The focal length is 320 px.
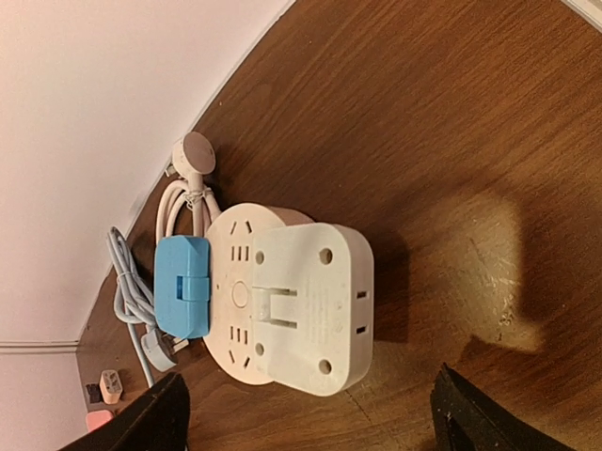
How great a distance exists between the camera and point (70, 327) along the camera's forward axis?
628mm

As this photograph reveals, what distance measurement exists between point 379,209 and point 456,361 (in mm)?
80

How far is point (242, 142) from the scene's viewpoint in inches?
9.09

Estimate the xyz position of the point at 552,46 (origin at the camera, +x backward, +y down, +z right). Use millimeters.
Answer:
(-97, -79, 110)

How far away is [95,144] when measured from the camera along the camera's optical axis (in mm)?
284

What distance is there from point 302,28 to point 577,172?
0.646 ft

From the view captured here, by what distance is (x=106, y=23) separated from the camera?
18.9 centimetres

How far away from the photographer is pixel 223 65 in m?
0.28

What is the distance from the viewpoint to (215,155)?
9.94 inches

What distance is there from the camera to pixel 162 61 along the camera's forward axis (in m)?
0.24

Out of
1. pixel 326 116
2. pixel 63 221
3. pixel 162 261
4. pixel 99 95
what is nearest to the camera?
pixel 326 116

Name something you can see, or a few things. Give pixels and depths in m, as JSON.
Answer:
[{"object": "blue plug", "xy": [180, 286], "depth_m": 0.185}, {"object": "white plug", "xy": [310, 304], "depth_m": 0.113}]

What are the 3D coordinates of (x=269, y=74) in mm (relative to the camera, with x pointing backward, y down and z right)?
(-220, -111, -27)

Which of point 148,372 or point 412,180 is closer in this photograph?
point 412,180

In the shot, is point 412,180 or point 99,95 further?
point 99,95

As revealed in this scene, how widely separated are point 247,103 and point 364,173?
0.12 m

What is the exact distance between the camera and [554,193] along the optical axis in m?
0.10

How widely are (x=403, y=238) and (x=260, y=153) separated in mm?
119
